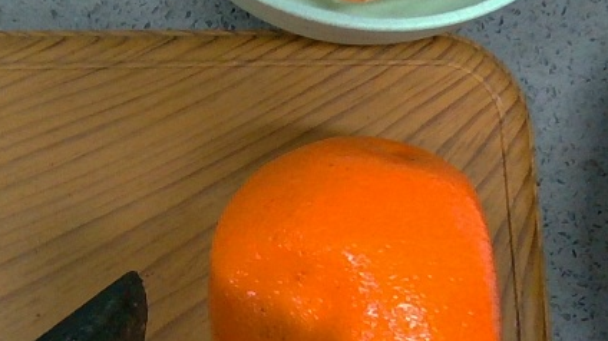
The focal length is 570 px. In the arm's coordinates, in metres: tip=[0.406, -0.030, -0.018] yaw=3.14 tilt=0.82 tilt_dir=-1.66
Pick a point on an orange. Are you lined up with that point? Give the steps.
Orange: pixel (354, 311)
Going straight down, the gripper lands at: (385, 296)
Offset right in the image ≈ -0.005 m
Offset up in the image ≈ -0.003 m
Image right, in the arm's axes = (cos(yaw), sin(yaw)) = (cos(3.14), sin(3.14)) = (-1.000, 0.002)
Image up, in the arm's axes = (-sin(yaw), cos(yaw)) = (-0.002, -1.000)
Move = offset right * image right + offset up * image up = -0.005 * (-1.000, 0.002) + (-0.003) * (-0.002, -1.000) = (0.005, 0.003) m
New position = tip + move = (0.406, -0.030) + (0.005, 0.003) = (0.411, -0.027) m
Distance to move = sqrt(0.005^2 + 0.003^2) = 0.006 m
Lined up (within 0.02 m)? 0.006 < 0.02, so yes
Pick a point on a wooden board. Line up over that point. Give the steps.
Wooden board: pixel (46, 165)
Going straight down, the gripper lands at: (385, 296)
Offset right in the image ≈ -0.082 m
Offset up in the image ≈ 0.039 m
Image right, in the arm's axes = (cos(yaw), sin(yaw)) = (cos(3.14), sin(3.14)) = (-1.000, 0.002)
Image up, in the arm's axes = (-sin(yaw), cos(yaw)) = (-0.002, -1.000)
Move = offset right * image right + offset up * image up = -0.082 * (-1.000, 0.002) + 0.039 * (-0.002, -1.000) = (0.082, -0.039) m
New position = tip + move = (0.406, -0.030) + (0.082, -0.039) = (0.488, -0.069) m
Distance to move = sqrt(0.082^2 + (-0.039)^2) = 0.091 m
Lined up already (within 0.02 m)? 0.091 >= 0.02, so no
